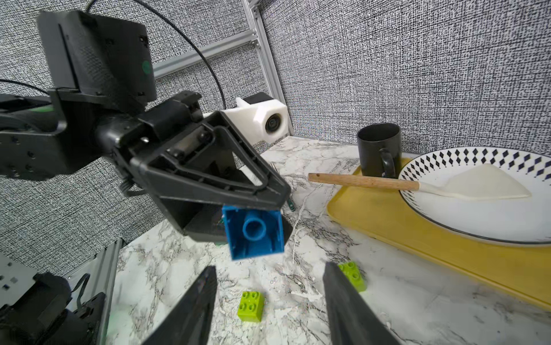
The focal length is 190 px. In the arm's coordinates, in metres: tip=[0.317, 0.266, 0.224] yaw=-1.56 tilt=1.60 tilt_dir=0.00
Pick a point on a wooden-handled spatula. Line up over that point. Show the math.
Wooden-handled spatula: pixel (363, 181)
Where the gripper would land: below the image
Gap right in the image ≈ 0.123 m
Gap up in the image ≈ 0.221 m
Image right, in the arm's axes = (cos(yaw), sin(yaw)) = (cos(-1.56), sin(-1.56)) = (0.011, -1.000)
Image up, in the arm's axes = (-sin(yaw), cos(yaw)) = (1.000, 0.011)
Move = gap right × image right + gap up × image up = 0.123 × (0.011, -1.000) + 0.221 × (1.000, 0.011) = (0.222, -0.121) m
New position = tip + move = (0.317, 0.266) + (0.222, -0.121) = (0.539, 0.145) m
Length of the move = √(0.222² + (-0.121)²) = 0.253 m
Lined up before the move (within 0.02 m)? 0.253 ≥ 0.02, so no
